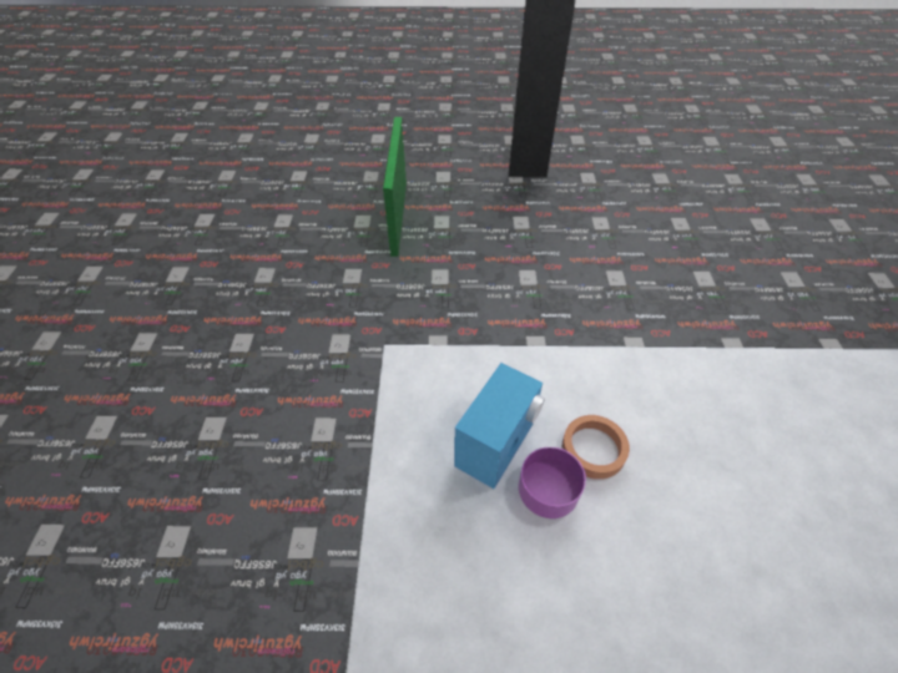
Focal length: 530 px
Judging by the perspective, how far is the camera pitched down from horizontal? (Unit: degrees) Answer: 50 deg
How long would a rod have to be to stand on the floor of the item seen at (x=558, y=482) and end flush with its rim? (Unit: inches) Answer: 1.6 inches
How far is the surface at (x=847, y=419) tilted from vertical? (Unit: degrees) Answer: 90 deg
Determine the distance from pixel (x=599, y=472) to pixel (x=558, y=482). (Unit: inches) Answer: 2.4 inches
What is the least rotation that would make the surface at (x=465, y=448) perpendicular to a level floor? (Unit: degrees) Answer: 0 deg
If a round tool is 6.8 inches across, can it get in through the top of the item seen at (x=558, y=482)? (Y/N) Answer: N
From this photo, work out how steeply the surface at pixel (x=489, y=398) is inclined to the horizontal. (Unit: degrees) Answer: 0 deg
